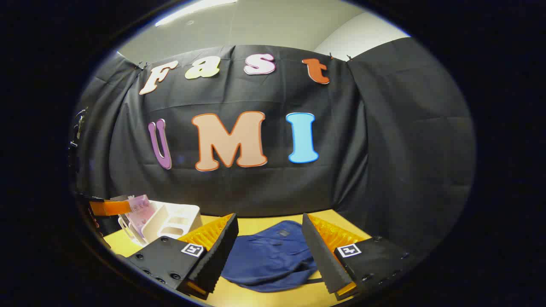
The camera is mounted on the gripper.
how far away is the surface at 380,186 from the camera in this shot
67 centimetres
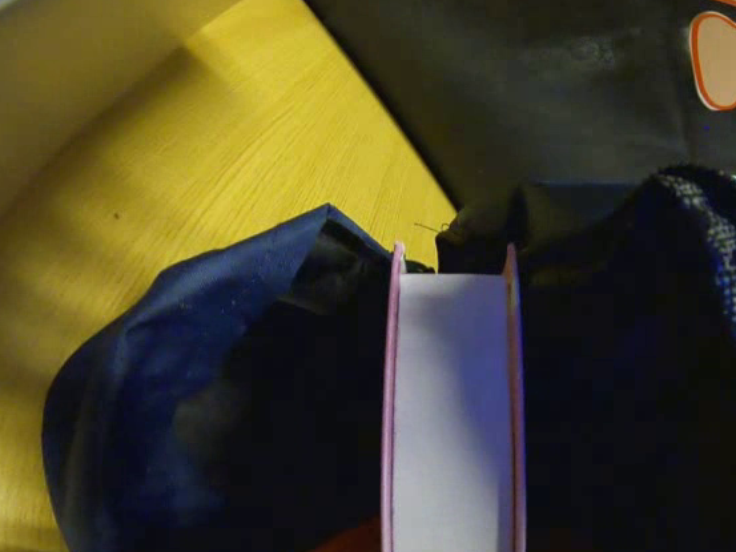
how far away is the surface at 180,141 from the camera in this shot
22 centimetres
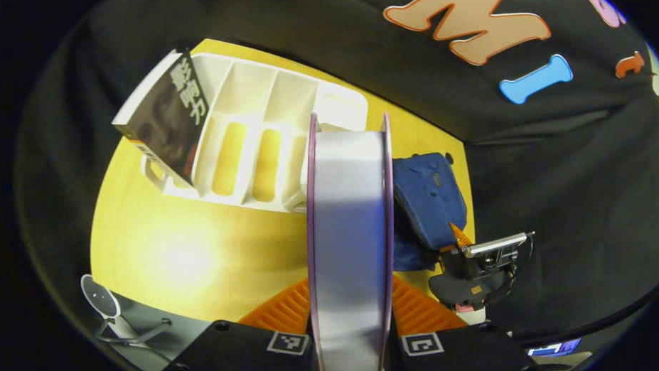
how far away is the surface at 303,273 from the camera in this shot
45 centimetres
